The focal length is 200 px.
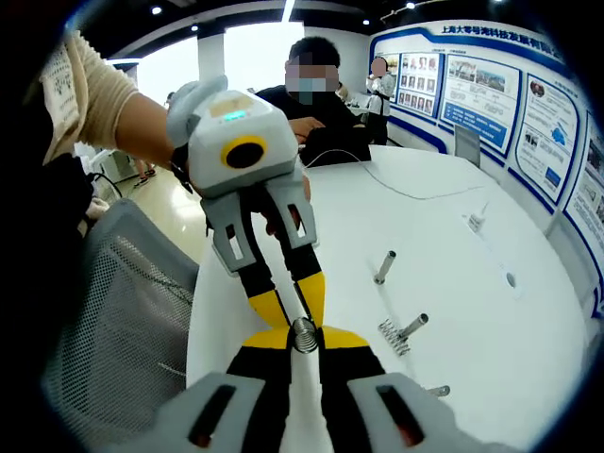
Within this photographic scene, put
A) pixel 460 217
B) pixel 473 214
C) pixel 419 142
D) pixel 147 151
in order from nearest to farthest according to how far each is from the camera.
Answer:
pixel 147 151 < pixel 473 214 < pixel 460 217 < pixel 419 142

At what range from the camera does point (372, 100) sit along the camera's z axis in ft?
5.775

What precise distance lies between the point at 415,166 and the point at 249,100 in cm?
67.2

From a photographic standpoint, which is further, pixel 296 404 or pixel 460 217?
pixel 460 217

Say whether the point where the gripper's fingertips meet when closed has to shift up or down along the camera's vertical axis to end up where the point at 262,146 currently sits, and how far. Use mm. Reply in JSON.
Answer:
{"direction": "up", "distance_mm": 111}

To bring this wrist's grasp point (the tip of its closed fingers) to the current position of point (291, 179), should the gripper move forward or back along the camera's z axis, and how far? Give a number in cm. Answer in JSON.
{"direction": "forward", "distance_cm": 2.7}

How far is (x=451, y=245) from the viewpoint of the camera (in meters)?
0.319

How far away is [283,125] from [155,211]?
2137 millimetres

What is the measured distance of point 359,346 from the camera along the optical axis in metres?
0.080

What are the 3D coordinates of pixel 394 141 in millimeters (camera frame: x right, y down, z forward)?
(1643, -1728, 3172)

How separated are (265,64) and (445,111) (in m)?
3.418

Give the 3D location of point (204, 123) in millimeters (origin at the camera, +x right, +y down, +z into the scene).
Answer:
(-55, -59, 85)

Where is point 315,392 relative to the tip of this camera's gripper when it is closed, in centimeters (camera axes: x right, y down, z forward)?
(0.6, 10.6, 3.5)

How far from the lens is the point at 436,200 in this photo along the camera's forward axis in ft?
1.436

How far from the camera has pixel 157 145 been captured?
0.174 meters

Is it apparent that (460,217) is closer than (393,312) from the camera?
No

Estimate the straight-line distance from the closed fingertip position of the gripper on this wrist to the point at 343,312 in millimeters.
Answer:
123

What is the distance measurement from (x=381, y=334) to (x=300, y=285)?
14.8 centimetres

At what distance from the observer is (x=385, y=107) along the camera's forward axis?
175.2 cm

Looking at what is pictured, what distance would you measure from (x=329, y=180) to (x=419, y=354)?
1.374ft

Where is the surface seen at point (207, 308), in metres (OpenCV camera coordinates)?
(-0.133, 0.100, 0.230)

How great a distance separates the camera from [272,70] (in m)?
2.996

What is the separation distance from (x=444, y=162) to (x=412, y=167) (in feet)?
0.911

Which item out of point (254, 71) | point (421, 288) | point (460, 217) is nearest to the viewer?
point (421, 288)

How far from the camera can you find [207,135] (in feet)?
0.278

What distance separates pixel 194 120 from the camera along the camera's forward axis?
3.54 inches

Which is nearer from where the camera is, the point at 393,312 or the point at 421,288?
the point at 393,312
